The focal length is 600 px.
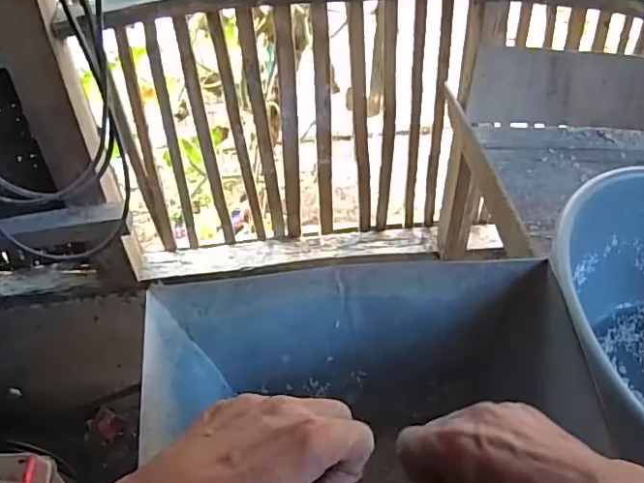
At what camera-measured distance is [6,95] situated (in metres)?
0.952

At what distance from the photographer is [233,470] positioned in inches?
9.44

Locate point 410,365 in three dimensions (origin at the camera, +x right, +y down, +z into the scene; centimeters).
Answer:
(7.0, 9.6, 45.8)

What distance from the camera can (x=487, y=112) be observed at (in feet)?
3.354

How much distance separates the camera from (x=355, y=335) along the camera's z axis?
43.7 cm

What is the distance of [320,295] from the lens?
1.364 feet

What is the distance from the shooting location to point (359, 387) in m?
0.469

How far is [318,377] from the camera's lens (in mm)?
457

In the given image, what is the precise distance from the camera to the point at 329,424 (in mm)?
264

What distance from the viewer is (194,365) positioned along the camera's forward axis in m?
0.409
